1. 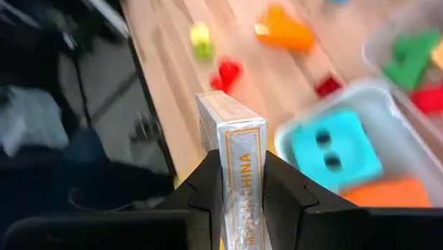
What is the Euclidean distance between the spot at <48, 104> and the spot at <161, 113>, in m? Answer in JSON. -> {"answer_m": 2.346}
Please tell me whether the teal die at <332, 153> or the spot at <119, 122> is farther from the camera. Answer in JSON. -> {"answer": "spot at <119, 122>"}
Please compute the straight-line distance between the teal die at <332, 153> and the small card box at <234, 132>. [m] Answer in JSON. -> {"answer_m": 0.209}
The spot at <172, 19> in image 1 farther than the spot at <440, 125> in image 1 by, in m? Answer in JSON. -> {"answer_m": 0.281}
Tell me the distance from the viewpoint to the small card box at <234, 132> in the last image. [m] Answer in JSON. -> {"answer_m": 0.087}
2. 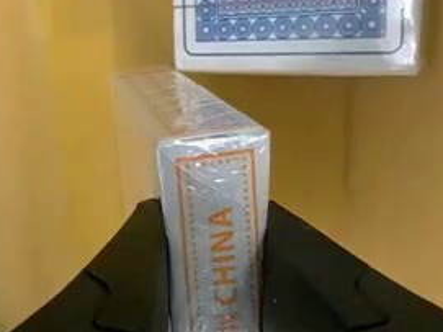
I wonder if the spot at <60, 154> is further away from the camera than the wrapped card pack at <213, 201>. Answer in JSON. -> {"answer": true}
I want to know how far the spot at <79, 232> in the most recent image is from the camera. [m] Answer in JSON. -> {"answer_m": 0.188}
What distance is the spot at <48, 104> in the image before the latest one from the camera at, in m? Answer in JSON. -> {"answer_m": 2.290}
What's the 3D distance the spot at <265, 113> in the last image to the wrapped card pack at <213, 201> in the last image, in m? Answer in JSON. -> {"answer_m": 0.066}
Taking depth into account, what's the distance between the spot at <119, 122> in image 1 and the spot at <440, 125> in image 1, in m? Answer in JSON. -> {"answer_m": 2.090}
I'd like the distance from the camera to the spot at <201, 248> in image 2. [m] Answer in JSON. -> {"answer_m": 0.088}
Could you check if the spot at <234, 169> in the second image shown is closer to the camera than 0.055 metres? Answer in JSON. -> {"answer": false}
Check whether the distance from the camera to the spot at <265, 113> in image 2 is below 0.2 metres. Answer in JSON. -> {"answer": true}
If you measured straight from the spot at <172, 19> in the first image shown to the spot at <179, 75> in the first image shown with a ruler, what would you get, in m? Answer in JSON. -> {"answer_m": 0.142}
